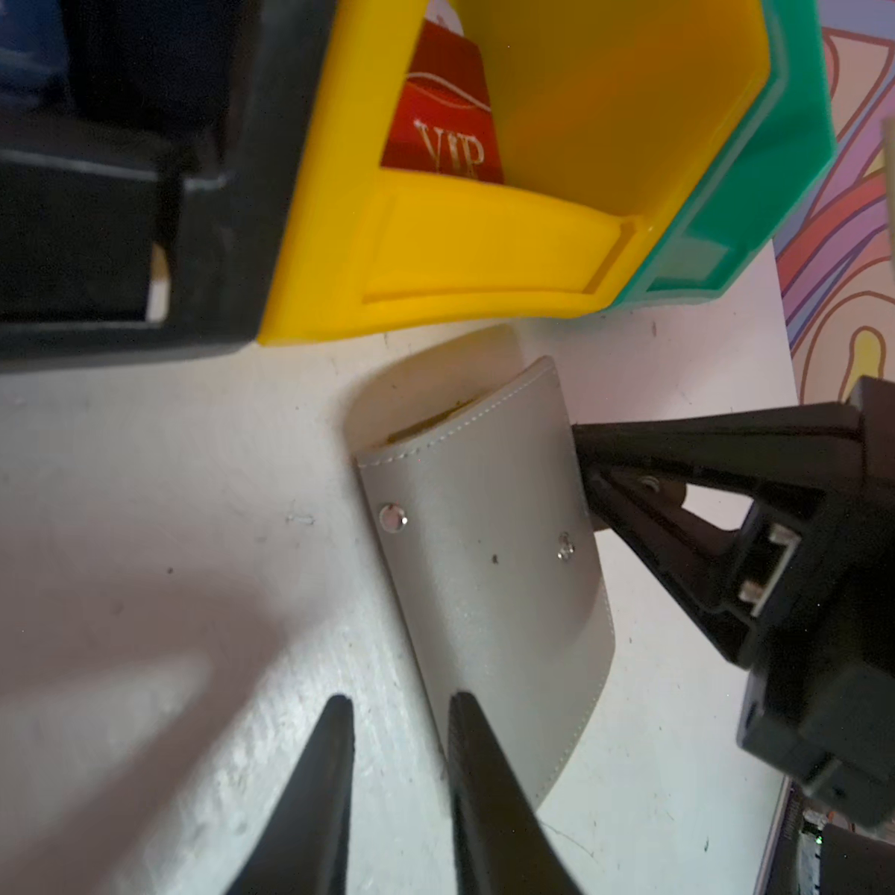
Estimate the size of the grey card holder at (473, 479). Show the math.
Real span ≈ 10.2 cm
Edges: (455, 411), (555, 780)
Span in pixels = sqrt((555 - 455)^2 + (780 - 411)^2) = 382 px
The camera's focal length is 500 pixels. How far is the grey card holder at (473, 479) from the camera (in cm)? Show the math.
Depth = focal length * real span / span in pixels = 500 * 10.2 / 382 = 13.4 cm
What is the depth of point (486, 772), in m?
0.07
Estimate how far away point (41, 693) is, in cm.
8.1
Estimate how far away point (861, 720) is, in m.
0.11
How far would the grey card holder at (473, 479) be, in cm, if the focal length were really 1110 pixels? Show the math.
Depth = focal length * real span / span in pixels = 1110 * 10.2 / 382 = 29.6 cm
